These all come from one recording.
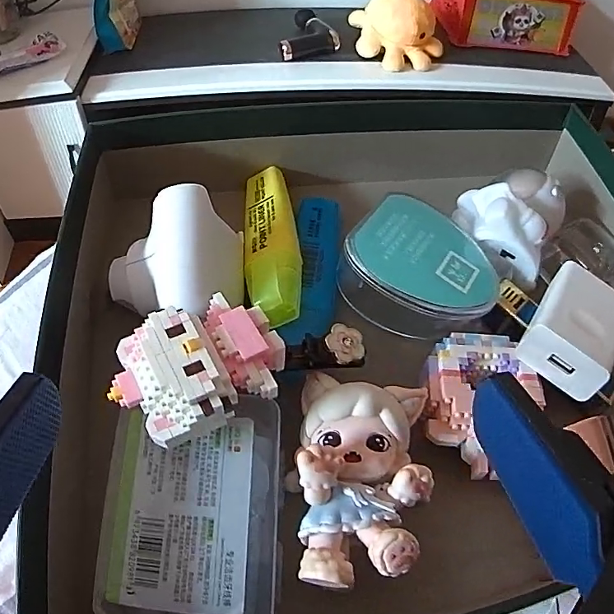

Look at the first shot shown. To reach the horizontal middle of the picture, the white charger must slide left.
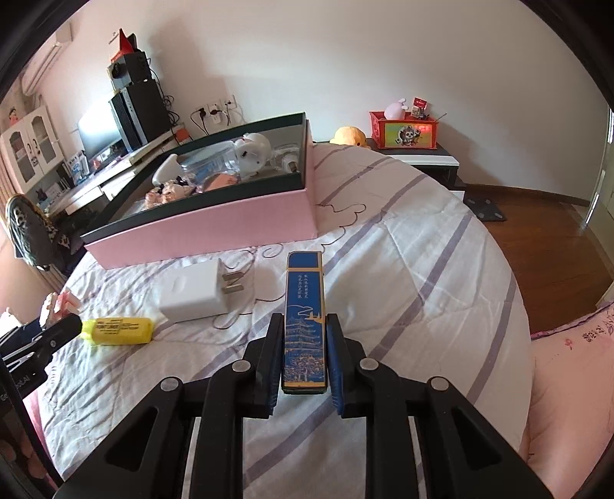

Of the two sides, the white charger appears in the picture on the left.
